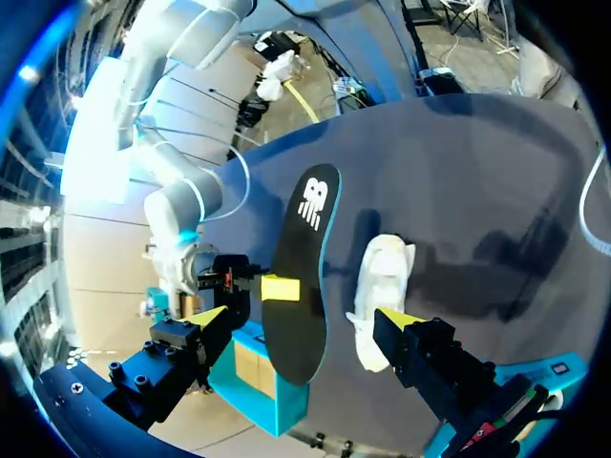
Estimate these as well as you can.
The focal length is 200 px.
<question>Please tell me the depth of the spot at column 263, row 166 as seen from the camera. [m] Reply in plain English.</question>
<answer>Along the camera's viewing axis, the spot at column 263, row 166 is 0.684m out.</answer>
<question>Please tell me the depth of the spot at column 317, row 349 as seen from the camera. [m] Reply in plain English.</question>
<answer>Along the camera's viewing axis, the spot at column 317, row 349 is 0.181m out.</answer>
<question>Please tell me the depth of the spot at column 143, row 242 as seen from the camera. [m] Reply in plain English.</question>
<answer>Along the camera's viewing axis, the spot at column 143, row 242 is 1.554m out.</answer>
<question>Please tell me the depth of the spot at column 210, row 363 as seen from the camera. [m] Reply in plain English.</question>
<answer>Along the camera's viewing axis, the spot at column 210, row 363 is 0.079m out.</answer>
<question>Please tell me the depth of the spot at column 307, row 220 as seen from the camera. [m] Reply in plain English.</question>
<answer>Along the camera's viewing axis, the spot at column 307, row 220 is 0.208m out.</answer>
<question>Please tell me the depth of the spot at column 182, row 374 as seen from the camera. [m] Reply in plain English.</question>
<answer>Along the camera's viewing axis, the spot at column 182, row 374 is 0.053m out.</answer>
